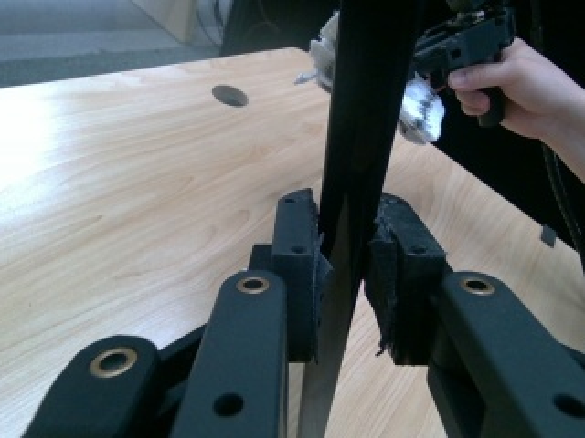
camera range to the spot at (105,347):
6.3cm
measured distance the spot at (333,249) to the spot at (326,81):
31.6cm
camera range to the spot at (448,52):
35.8cm
camera-to-spot at (326,81) distance:
37.7cm
